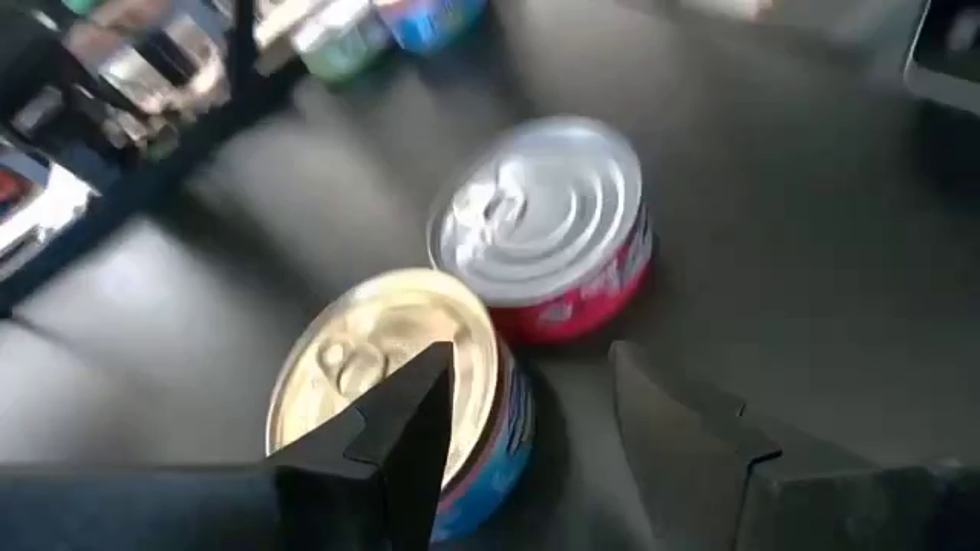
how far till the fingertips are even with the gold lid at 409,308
5.7 cm

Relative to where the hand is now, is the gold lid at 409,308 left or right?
left

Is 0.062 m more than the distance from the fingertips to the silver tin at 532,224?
no

